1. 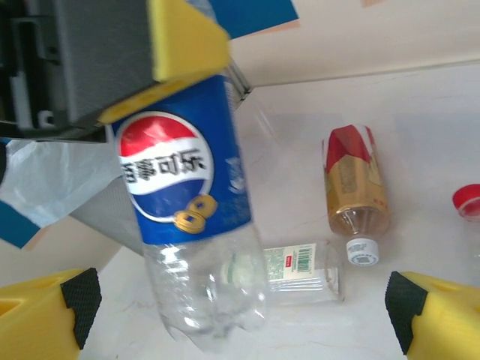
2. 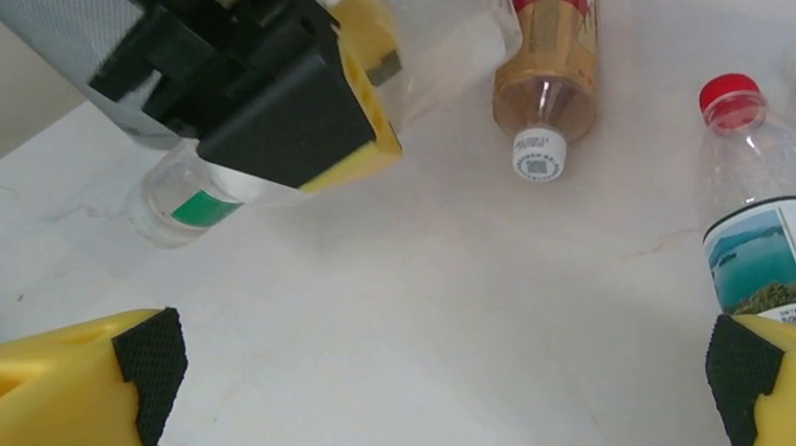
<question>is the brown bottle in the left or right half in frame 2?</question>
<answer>right</answer>
